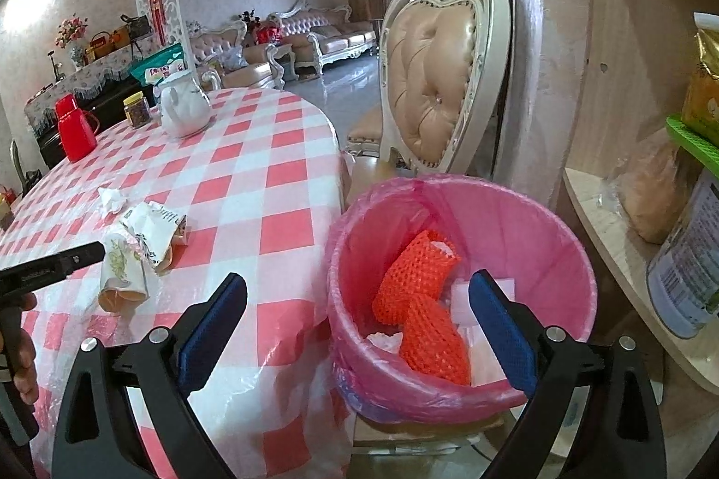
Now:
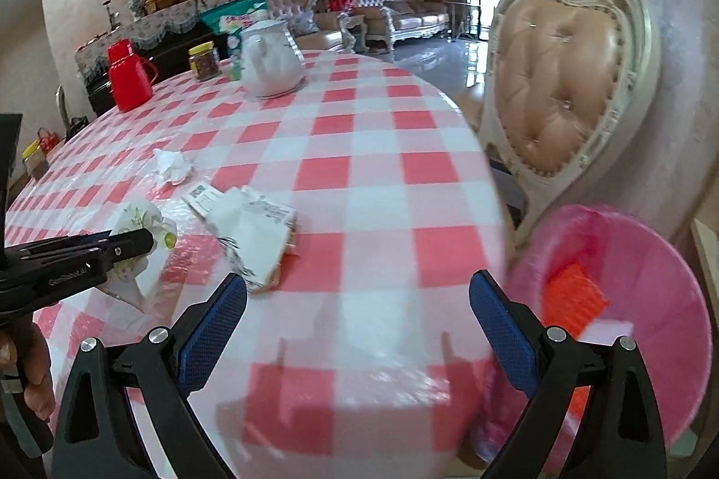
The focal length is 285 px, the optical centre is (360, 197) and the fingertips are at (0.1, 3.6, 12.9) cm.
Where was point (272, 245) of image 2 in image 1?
[165, 235]
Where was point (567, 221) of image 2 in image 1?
[386, 192]
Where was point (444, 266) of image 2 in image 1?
[279, 239]
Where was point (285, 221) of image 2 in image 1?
[174, 220]
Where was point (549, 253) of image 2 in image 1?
[358, 219]
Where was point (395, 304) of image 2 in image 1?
[241, 267]
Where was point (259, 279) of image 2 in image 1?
[158, 258]
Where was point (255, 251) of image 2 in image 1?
[155, 240]
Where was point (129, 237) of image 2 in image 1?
[85, 248]
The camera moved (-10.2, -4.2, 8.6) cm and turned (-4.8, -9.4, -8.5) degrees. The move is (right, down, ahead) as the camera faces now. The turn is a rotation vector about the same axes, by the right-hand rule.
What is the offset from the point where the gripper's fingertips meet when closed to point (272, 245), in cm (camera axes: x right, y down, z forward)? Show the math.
In image 1: (165, 235)
Lens distortion: large, but it mostly cancels out here
Without the rotation = (165, 235) rotated by (4.8, 9.4, 8.5) degrees = (226, 185)
Shift in y = 185 - 245 = -60 px
Pixels from centre = 185 - 197 = -12 px
Depth = (focal length * move down - pixels from centre * move ahead) / shift = (285 * (-4.2) - (-12) * 8.6) / (-60) = (-1197 - (-103.2)) / (-60) = -1093.8 / (-60) = 18.2 cm
Right of the camera ≈ -5.9 cm
Down from the camera ≈ 3.2 cm
From the fingertips = (right, down, depth) - fingertips = (-5.9, 3.2, 18.2) - (0.1, 3.6, 12.9) = (-6.0, -0.4, 5.3) cm
Between the fingers? no
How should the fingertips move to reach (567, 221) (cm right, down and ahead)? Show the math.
In image 1: (386, 192)
Lens distortion: too large to triangulate
Depth ≈ 19.2 cm
Right of the camera ≈ 17.4 cm
Down from the camera ≈ 2.0 cm
From the fingertips = (right, down, depth) - fingertips = (17.4, 2.0, 19.2) - (0.1, 3.6, 12.9) = (17.3, -1.6, 6.3) cm
Between the fingers? no
